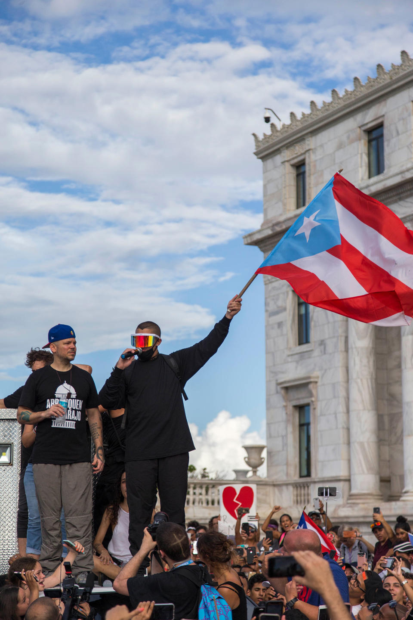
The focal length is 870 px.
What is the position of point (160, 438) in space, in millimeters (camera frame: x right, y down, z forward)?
(-374, 1052, 7090)

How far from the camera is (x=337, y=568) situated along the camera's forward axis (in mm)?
5902

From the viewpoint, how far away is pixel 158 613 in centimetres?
426

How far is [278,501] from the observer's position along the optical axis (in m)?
29.4

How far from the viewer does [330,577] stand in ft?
9.07

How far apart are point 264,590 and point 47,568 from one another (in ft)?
7.63

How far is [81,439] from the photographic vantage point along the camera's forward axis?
24.1ft

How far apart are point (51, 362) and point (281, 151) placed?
24.9 meters

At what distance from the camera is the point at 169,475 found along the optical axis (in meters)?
7.05

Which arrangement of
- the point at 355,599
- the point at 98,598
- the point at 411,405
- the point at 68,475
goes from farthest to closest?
the point at 411,405 > the point at 355,599 > the point at 68,475 > the point at 98,598

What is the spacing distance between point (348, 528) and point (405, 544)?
958 centimetres

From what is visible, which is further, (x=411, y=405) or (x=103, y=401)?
(x=411, y=405)

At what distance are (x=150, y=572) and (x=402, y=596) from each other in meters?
3.16

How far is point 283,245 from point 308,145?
21631 millimetres

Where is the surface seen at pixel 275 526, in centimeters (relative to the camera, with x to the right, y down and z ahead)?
(144, 454, 1820)

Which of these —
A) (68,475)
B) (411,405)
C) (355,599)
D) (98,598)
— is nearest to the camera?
(98,598)

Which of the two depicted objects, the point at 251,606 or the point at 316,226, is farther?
the point at 316,226

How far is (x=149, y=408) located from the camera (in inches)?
283

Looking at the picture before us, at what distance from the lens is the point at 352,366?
2698 centimetres

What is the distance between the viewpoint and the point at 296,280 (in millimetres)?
9531

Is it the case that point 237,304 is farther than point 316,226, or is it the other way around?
point 316,226

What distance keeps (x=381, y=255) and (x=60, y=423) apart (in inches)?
169

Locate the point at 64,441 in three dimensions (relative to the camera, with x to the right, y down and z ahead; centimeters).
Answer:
(-118, 110, 724)
